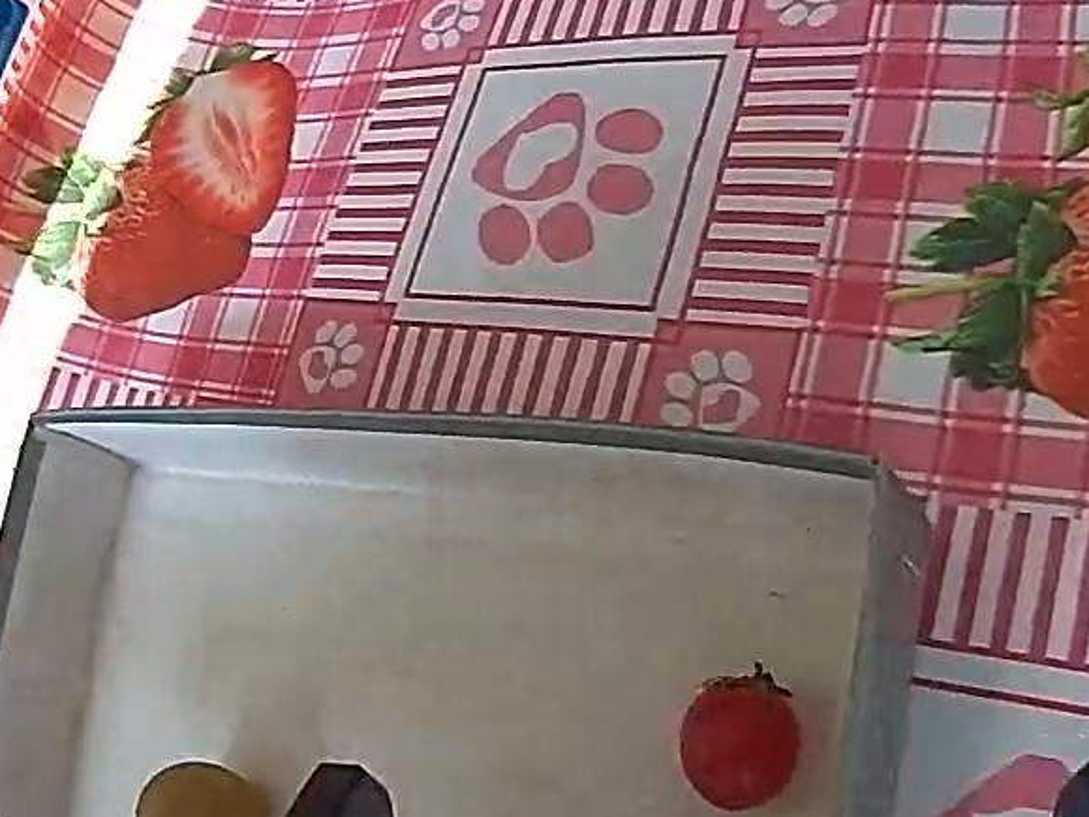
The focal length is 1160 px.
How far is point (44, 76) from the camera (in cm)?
26.9
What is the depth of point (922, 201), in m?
0.212
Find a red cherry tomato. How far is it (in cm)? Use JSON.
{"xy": [742, 727], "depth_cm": 17.8}
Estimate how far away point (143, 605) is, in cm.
25.7
